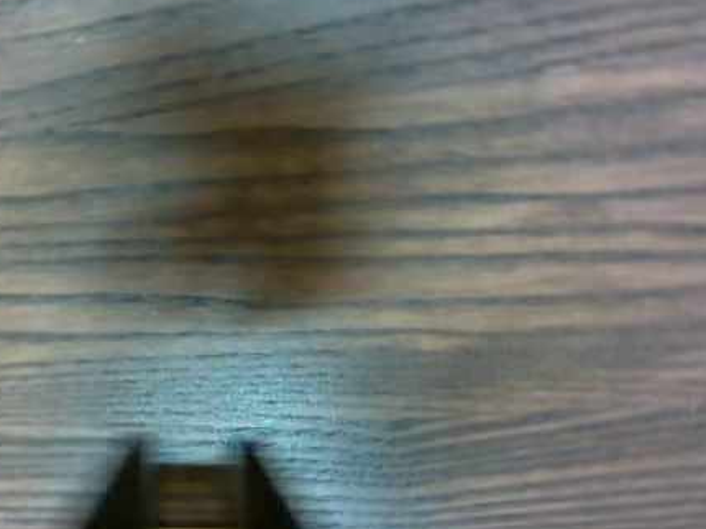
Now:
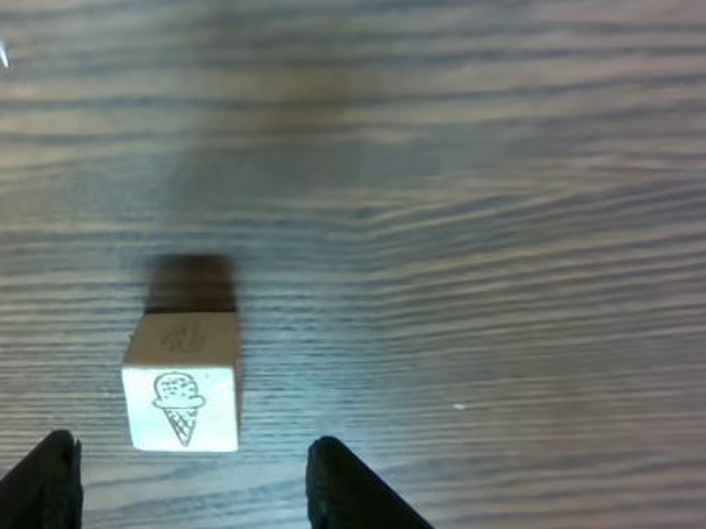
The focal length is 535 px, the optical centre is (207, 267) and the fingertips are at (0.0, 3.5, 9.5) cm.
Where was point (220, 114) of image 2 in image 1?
[223, 314]
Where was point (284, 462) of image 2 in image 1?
out of view
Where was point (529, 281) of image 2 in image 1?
[602, 502]
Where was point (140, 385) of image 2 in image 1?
out of view
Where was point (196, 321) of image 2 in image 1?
out of view
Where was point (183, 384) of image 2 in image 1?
out of view
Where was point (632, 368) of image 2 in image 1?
out of view
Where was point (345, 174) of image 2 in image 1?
[376, 382]
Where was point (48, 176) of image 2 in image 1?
[18, 376]
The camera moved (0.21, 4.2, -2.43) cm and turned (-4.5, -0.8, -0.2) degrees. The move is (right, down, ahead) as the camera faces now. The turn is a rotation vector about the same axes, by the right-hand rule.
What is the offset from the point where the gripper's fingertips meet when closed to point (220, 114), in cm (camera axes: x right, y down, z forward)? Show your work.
Same point in image 1: (223, 314)
Lens distortion: small
Corrected for the turn = (223, 314) rotated by (4.5, 0.8, 0.2) degrees = (230, 272)
Disparity in y = 272 - 114 = 158 px
Pixels from centre = 272 - 267 = 5 px
Depth = (focal length * move down - pixels from centre * move ahead) / disparity = (535 * 4.2 - 5 * (-2.43)) / 158 = (2247 - (-12.15)) / 158 = 2259.15 / 158 = 14.3 cm
Right of the camera = (x - centre x) * depth / focal length = (220 - 207) * 14.3 / 535 = 0.3 cm
Down from the camera = (y - centre y) * depth / focal length = (114 - 267) * 14.3 / 535 = -4.1 cm
Offset = (right, down, depth) - fingertips = (0.3, -4.1, 14.3) - (0.0, 3.5, 9.5) = (0.3, -7.6, 4.8) cm
Would the fingertips close on that exact spot? no
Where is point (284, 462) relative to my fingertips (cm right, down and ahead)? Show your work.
Same point in image 1: out of view, so can't triangulate
Depth ~ 18.6 cm
Right of the camera = (x - centre x) * depth / focal length = (284 - 207) * 18.6 / 535 = 2.7 cm
Down from the camera = (y - centre y) * depth / focal length = (462 - 267) * 18.6 / 535 = 6.8 cm
Offset = (right, down, depth) - fingertips = (2.7, 6.8, 18.6) - (0.0, 3.5, 9.5) = (2.7, 3.3, 9.1) cm
Would the fingertips close on that exact spot? no
